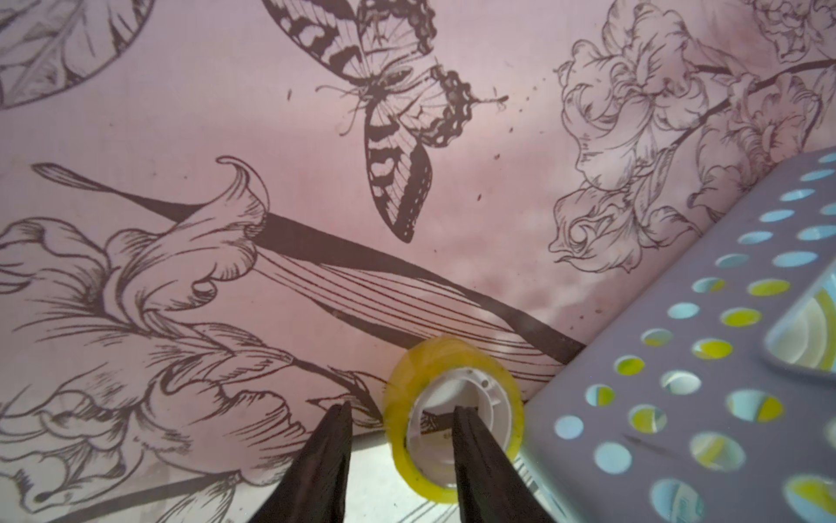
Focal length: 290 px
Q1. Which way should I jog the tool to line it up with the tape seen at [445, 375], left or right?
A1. right

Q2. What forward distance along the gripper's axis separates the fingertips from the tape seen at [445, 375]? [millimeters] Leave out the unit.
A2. 5

